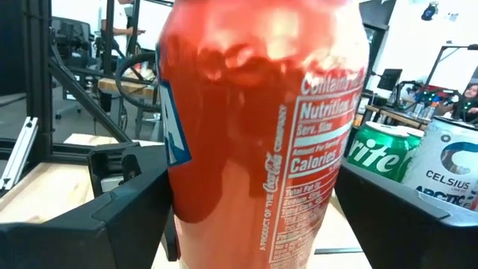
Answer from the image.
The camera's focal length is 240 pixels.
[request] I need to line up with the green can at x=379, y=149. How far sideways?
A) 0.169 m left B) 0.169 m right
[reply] B)
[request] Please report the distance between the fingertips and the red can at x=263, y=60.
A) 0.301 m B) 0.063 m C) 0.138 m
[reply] B)
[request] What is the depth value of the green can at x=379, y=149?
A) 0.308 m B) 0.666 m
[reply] A)
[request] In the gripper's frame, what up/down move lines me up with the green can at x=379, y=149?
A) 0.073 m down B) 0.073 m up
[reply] A)
